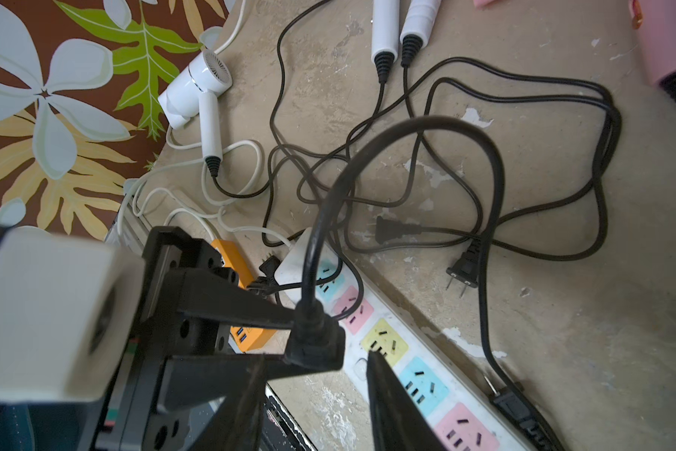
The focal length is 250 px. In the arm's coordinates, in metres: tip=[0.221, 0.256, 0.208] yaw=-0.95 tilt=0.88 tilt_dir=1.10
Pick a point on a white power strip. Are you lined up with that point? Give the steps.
White power strip: pixel (357, 363)
Spot straight below the gripper: (402, 332)
Gap right in the picture ≈ -0.046 m
Gap up in the picture ≈ -0.030 m
Picture right, in the arm's axes = (cos(yaw), sin(yaw)) = (cos(-0.95), sin(-0.95)) = (0.582, -0.813)
Picture up, in the arm's axes = (-sin(yaw), cos(yaw)) = (0.813, 0.582)
Move = gap right · picture right + gap up · picture up = -0.046 · (0.582, -0.813) + (-0.030) · (0.813, 0.582) = (-0.051, 0.020) m
New position = tip + move = (0.221, 0.256) + (-0.051, 0.020) = (0.170, 0.276) m
Length of the move = √((-0.051)² + 0.020²) = 0.055 m
Lined up (within 0.02 m)? 0.055 ≥ 0.02, so no
